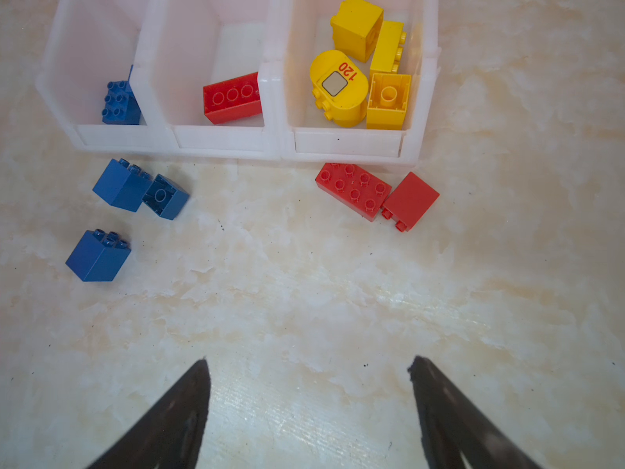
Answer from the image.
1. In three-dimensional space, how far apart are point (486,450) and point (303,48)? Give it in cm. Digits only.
28.5
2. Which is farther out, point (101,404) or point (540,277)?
point (101,404)
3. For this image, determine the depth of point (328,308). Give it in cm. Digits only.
24.6
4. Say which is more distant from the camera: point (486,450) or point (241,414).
point (241,414)
